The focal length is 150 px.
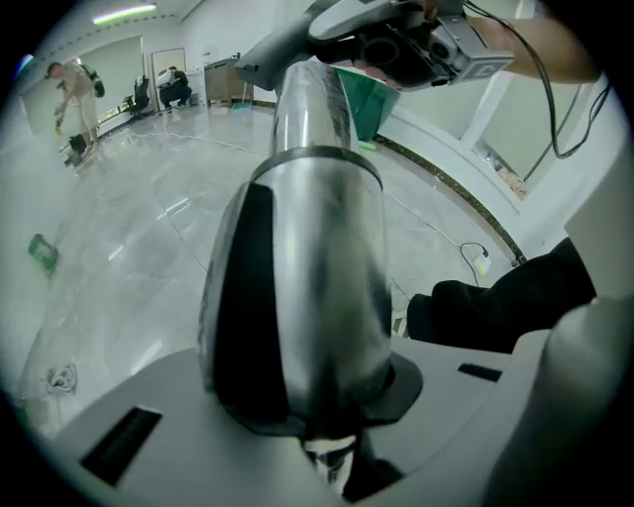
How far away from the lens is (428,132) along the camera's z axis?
1.005 meters

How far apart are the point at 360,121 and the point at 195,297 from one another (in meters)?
1.447

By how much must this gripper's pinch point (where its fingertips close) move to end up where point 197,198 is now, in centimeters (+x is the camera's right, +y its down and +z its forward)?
(-40.6, -22.9, 30.3)

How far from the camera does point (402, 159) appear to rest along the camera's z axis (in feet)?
3.935

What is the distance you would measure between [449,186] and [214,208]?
1.923m

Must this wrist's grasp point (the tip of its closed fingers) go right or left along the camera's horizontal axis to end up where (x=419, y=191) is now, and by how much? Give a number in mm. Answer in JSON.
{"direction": "right", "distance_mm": 652}

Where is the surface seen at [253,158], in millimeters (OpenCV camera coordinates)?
(-296, -431, 612)

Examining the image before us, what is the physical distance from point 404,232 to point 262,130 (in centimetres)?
116.6

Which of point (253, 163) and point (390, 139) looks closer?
point (253, 163)

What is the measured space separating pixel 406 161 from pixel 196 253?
1701 mm

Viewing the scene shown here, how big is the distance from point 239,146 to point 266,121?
73.7 cm

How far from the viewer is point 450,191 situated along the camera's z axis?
109.7cm

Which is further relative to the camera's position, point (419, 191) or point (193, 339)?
point (419, 191)

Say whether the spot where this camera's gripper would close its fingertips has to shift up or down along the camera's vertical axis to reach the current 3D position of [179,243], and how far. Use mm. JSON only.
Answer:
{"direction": "up", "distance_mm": 73}

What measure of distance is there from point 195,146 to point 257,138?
1.256 feet

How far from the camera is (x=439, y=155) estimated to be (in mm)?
1080

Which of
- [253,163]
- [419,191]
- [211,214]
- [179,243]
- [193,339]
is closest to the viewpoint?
[193,339]

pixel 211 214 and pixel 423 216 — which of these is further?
pixel 423 216

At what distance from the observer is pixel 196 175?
1.574 ft

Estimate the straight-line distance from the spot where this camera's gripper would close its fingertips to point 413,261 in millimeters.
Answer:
467

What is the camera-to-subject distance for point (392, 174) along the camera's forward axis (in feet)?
2.792

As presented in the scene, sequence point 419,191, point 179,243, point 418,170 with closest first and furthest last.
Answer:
point 179,243 < point 419,191 < point 418,170

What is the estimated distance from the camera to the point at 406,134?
3.747 ft

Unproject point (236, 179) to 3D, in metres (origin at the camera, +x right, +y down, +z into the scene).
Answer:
(-0.303, -0.269, 0.500)

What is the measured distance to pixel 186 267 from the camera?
29.1 cm

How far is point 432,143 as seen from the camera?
104.8 cm

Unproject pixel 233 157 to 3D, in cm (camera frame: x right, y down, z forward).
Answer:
(-39.4, -44.1, 59.5)
